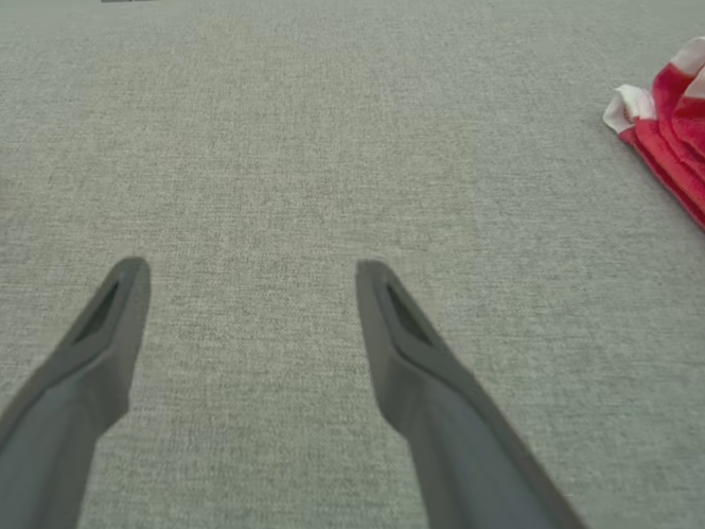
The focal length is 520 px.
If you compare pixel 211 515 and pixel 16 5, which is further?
pixel 16 5

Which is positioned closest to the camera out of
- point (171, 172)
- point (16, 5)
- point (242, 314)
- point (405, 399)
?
point (405, 399)

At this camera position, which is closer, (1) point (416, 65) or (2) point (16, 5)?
(1) point (416, 65)

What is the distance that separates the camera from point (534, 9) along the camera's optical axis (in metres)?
0.347

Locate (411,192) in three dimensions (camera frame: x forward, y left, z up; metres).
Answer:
(0.207, -0.022, 0.028)

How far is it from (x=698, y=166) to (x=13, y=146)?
279 mm

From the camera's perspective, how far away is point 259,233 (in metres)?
0.185

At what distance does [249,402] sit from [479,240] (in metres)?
0.098

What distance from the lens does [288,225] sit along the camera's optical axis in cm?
19.0

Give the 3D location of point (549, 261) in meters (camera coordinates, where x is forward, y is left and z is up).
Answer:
(0.192, -0.064, 0.002)

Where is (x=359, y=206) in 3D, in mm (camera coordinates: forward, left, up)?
(199, -2, 22)

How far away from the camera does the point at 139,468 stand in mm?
132

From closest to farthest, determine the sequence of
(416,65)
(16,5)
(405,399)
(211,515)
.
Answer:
(405,399) < (211,515) < (416,65) < (16,5)

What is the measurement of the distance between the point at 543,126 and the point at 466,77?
0.157 ft

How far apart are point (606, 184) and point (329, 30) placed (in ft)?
0.565

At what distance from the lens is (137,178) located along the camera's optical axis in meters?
0.198

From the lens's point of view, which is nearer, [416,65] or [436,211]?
[436,211]

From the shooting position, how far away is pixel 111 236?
0.580ft

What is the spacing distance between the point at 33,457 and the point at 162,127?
19.0cm

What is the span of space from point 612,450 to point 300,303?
3.55 inches

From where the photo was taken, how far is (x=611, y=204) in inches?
8.41

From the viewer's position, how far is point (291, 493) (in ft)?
0.442

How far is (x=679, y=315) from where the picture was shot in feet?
0.603
